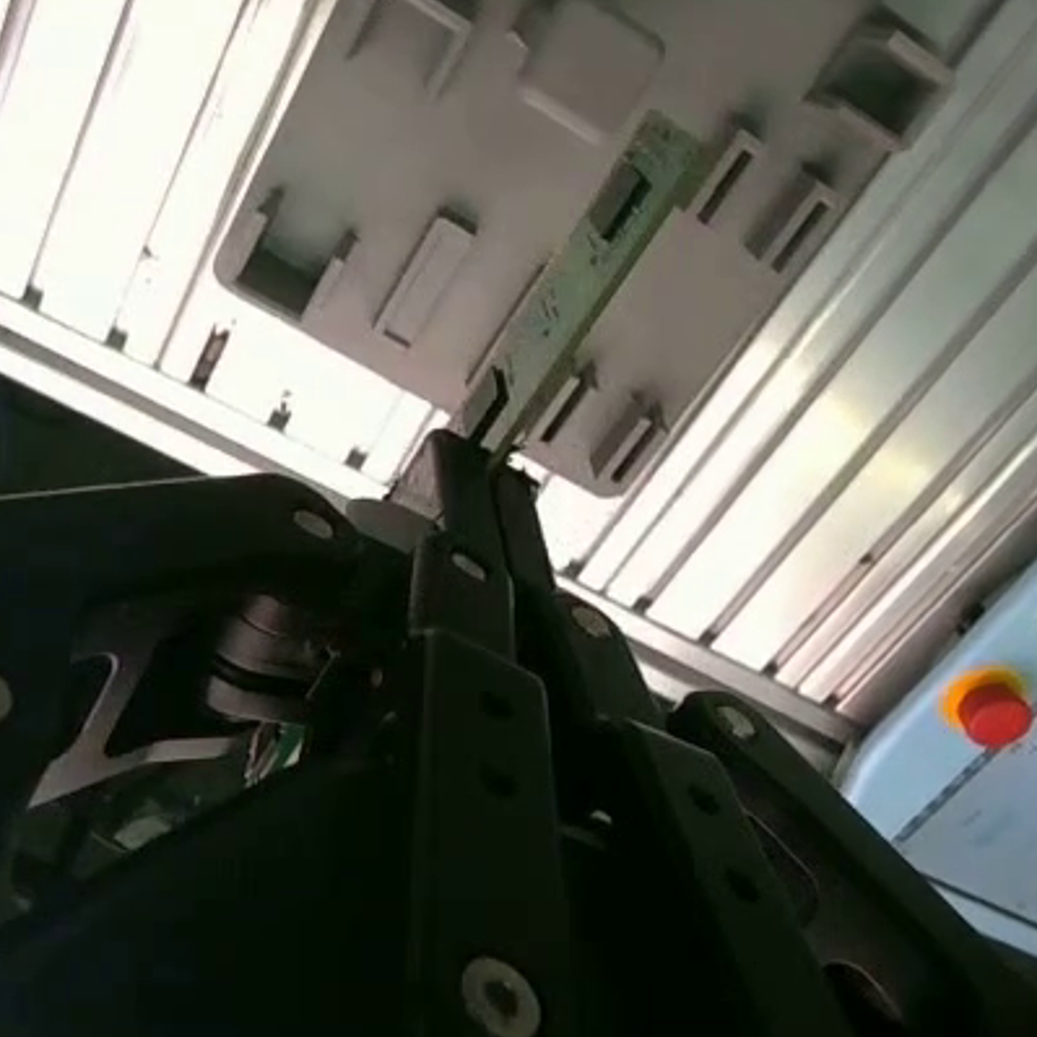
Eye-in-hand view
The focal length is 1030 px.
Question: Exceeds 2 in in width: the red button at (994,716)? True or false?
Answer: false

